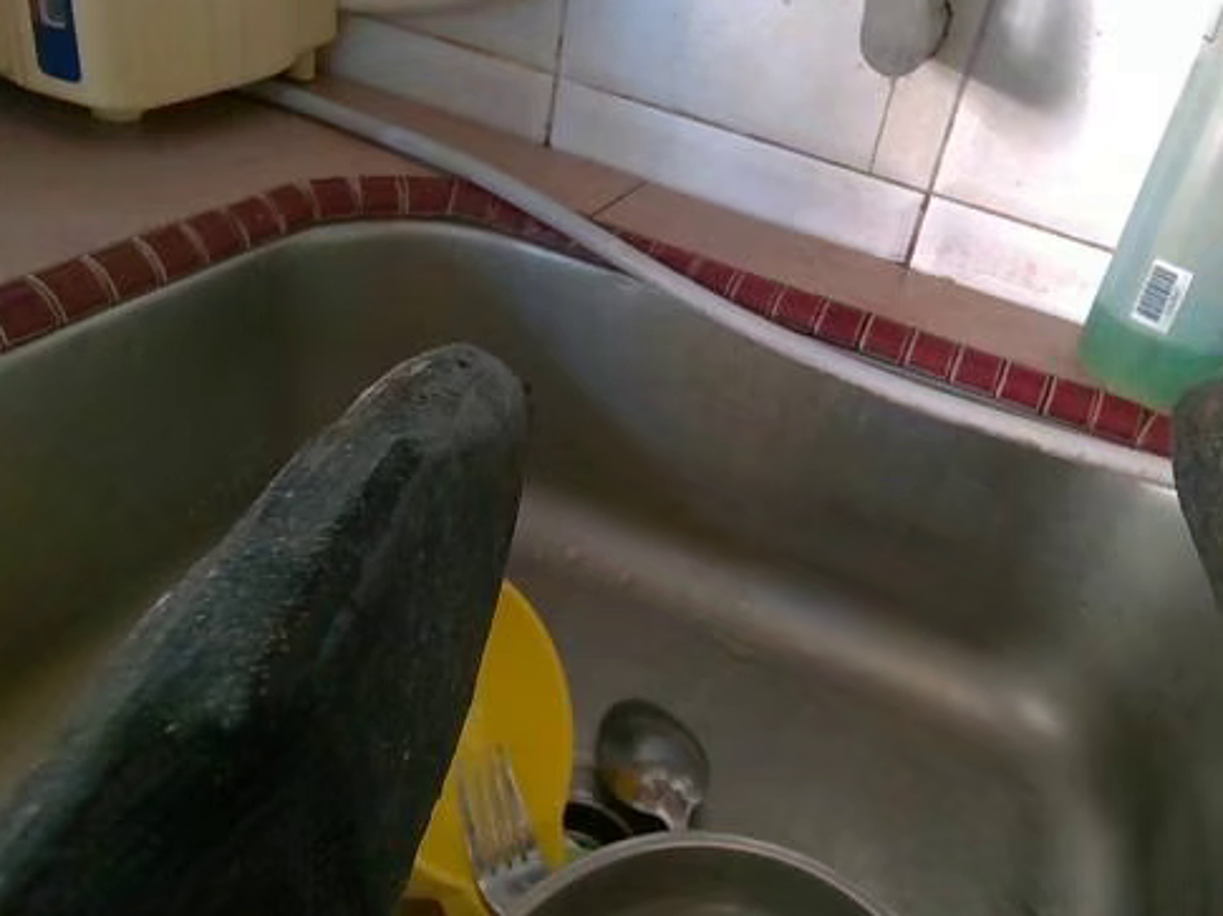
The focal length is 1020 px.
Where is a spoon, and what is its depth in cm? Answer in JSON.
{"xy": [649, 758], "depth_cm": 38.7}
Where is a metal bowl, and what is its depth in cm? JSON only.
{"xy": [694, 897], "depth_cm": 33.3}
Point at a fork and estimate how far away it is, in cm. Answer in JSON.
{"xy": [505, 854], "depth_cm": 32.0}
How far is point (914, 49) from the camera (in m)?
0.373
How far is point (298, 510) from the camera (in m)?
0.067
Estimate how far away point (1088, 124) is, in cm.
43.3
